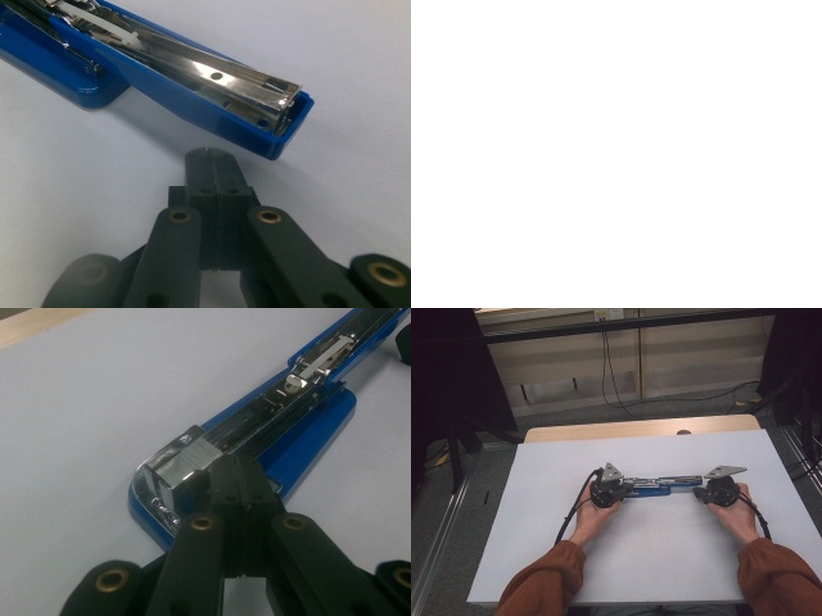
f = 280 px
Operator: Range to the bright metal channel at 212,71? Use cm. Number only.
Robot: 10
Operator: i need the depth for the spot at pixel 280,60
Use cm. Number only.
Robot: 16
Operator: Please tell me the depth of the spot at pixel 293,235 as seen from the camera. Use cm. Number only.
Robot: 6
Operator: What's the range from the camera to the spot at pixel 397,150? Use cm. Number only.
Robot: 13
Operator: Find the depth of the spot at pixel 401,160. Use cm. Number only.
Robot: 13
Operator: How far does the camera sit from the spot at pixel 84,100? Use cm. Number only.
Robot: 13
